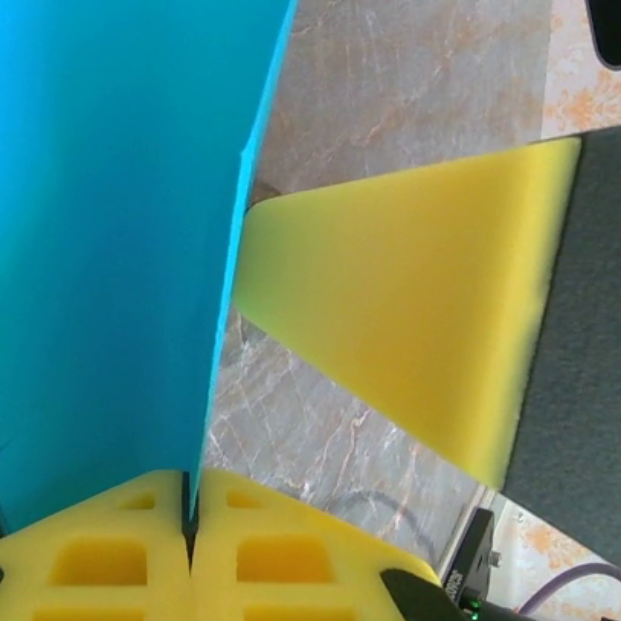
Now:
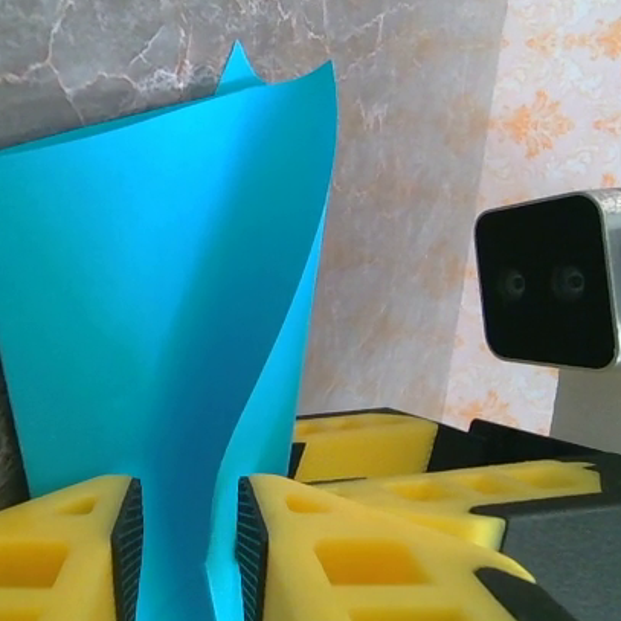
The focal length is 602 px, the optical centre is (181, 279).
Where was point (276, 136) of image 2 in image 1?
out of view
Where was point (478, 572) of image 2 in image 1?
on the gripper
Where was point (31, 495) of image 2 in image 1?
on the gripper
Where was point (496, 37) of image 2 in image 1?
out of view
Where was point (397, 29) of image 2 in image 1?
out of view
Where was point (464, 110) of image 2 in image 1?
out of view
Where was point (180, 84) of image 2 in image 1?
out of view
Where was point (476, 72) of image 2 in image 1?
out of view
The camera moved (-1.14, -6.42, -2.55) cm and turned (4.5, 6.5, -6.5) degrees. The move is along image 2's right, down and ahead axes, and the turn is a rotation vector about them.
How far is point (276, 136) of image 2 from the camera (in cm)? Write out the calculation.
In image 1: out of view, so can't triangulate
Depth by eye ≈ 11.4 cm
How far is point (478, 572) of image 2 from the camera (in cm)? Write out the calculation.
In image 1: it moves with the camera, so can't triangulate
Depth by eye ≈ 6.1 cm
